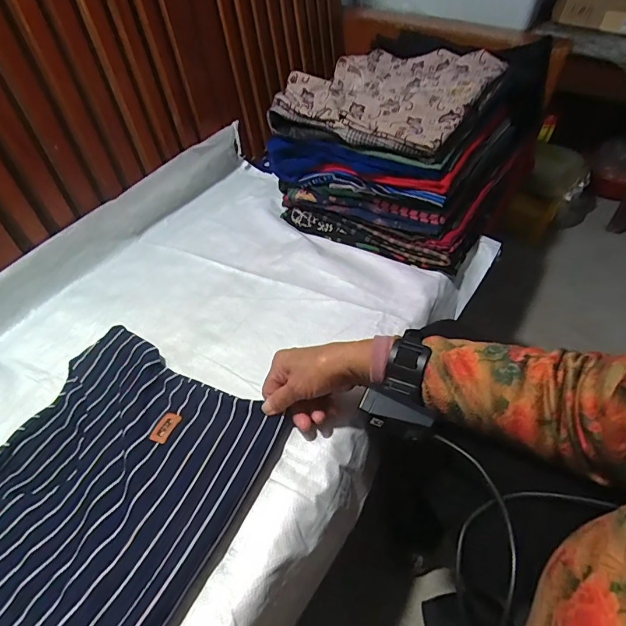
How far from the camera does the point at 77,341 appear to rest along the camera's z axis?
22.44 inches

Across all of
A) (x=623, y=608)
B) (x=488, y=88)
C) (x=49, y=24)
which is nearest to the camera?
(x=623, y=608)

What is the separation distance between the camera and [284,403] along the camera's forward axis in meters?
0.453

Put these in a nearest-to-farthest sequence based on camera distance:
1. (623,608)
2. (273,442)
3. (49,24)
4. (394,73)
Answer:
(623,608), (273,442), (49,24), (394,73)

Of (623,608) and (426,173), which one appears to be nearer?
(623,608)

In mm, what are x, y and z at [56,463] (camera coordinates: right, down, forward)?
(-272, 160, 452)

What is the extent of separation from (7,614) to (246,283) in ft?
1.463

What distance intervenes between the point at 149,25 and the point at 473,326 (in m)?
1.007

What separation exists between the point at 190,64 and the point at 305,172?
28.3 cm

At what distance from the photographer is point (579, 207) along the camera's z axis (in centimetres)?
127.9

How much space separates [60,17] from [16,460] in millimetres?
544

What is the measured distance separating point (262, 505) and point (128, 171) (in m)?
0.554

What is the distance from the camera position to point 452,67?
2.305 feet

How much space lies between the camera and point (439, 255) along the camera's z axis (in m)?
0.644

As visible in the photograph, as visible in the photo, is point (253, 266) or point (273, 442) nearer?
point (273, 442)

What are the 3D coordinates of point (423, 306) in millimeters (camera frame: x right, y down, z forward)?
(158, -10, 608)

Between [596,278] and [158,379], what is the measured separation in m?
1.246

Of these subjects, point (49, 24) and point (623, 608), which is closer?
point (623, 608)

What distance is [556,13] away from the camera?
1015mm

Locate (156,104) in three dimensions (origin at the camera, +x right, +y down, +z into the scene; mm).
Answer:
(-255, -340, 693)

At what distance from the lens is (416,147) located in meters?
0.574

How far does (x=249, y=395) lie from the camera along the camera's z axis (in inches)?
20.24

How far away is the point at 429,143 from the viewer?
0.563 metres
